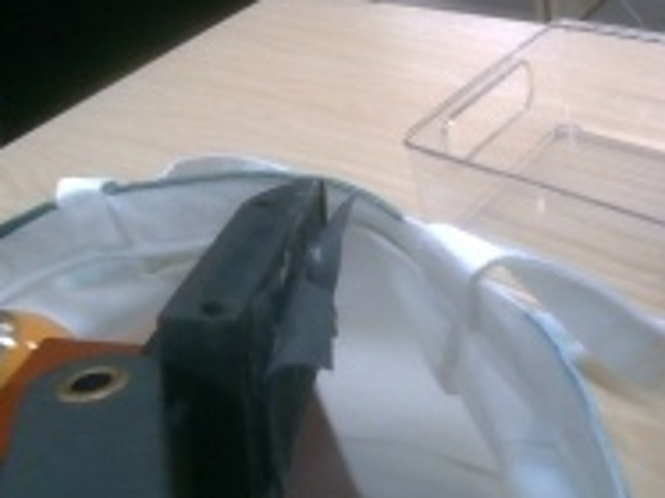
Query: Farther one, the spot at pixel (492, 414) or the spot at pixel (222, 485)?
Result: the spot at pixel (492, 414)
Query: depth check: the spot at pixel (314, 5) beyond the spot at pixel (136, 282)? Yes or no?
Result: yes
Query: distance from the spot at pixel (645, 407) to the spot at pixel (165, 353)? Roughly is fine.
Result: approx. 30 cm
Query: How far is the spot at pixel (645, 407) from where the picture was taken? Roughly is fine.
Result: approx. 32 cm
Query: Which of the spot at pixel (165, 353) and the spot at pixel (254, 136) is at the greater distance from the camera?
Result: the spot at pixel (254, 136)
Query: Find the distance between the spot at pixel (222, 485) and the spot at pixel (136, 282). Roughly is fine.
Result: approx. 27 cm
